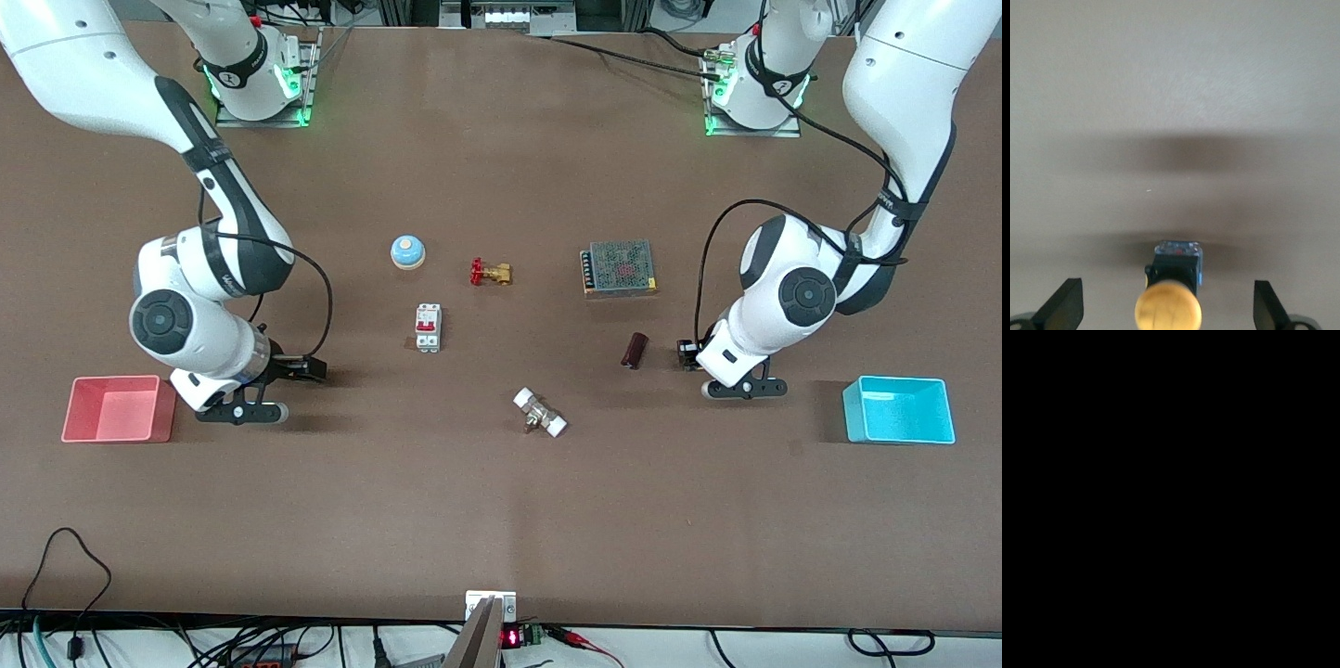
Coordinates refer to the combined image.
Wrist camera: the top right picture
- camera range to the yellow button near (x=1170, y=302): 16.1 cm
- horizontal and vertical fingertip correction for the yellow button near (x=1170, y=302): 0.0 cm left, then 0.7 cm down
